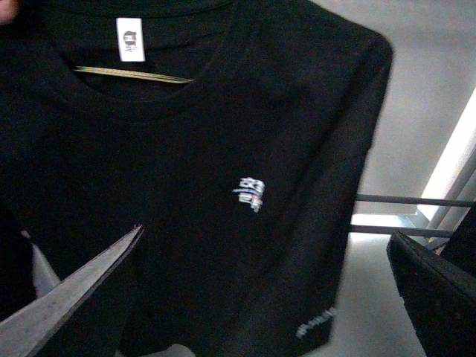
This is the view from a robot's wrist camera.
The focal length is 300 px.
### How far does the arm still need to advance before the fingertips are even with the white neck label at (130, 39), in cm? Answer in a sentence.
Ignoring sideways offset, the white neck label at (130, 39) is ahead of the fingertips along the approach axis by 16.1 cm.

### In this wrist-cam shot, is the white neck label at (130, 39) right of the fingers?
nope

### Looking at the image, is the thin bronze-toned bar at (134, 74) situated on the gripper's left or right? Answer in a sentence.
With respect to the fingers, the thin bronze-toned bar at (134, 74) is located on the left.

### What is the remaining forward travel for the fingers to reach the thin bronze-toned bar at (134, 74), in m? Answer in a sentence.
Measured along the approach axis, the fingertips are short of the thin bronze-toned bar at (134, 74) by 0.159 m.

